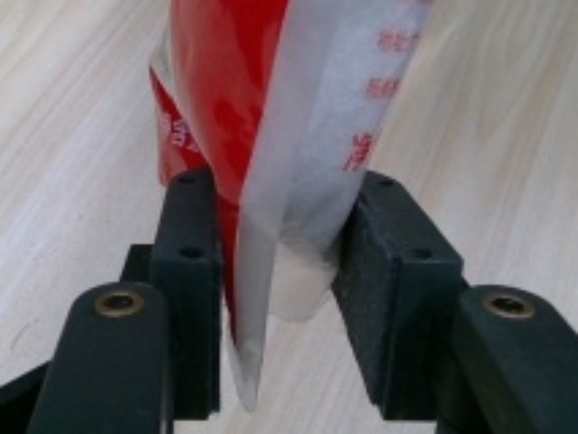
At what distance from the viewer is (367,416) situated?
19.1cm

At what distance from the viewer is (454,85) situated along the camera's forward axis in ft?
0.85

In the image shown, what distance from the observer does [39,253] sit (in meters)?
0.20

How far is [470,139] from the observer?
0.25m

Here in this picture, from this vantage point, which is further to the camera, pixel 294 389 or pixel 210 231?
pixel 294 389

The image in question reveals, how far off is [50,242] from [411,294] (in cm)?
15.7

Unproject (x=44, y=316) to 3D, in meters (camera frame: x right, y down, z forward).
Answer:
(-0.082, 0.033, 0.190)

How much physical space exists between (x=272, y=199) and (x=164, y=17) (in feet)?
0.64

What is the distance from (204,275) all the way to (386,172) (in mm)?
165

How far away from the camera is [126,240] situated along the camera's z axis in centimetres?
20.7

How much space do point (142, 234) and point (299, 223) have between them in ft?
0.42

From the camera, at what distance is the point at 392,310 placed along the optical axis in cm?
8.3

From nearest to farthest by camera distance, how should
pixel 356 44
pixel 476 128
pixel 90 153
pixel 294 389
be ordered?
1. pixel 356 44
2. pixel 294 389
3. pixel 90 153
4. pixel 476 128

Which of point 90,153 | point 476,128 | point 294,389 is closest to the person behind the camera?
point 294,389

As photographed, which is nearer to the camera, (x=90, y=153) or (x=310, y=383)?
(x=310, y=383)

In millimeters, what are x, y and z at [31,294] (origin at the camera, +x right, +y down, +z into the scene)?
(-87, 26, 193)

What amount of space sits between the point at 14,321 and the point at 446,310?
155mm

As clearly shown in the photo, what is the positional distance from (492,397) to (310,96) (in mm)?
44

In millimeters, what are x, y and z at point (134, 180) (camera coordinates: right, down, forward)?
(-59, -14, 218)

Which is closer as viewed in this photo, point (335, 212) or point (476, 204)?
point (335, 212)

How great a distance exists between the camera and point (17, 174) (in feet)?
0.70

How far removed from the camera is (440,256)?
8.3 centimetres

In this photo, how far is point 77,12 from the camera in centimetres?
25.3
